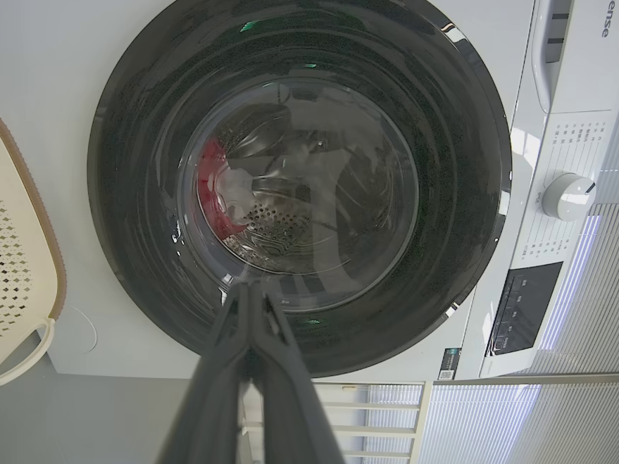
What is the Euclidean distance between pixel (181, 336) and pixel (324, 346) (inches)? Round it.
=> 7
What is the Euclidean distance between pixel (346, 249) and pixel (217, 296) (inches)? Round it.
=> 7
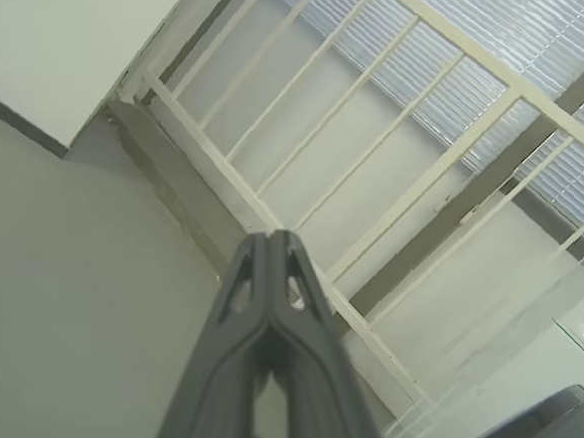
What is the Euclidean distance between pixel (79, 223) and pixel (145, 304) (inches)? Round it.
=> 10
What is the Euclidean distance between pixel (89, 13) and pixel (4, 65) (inches)? Round it.
=> 10
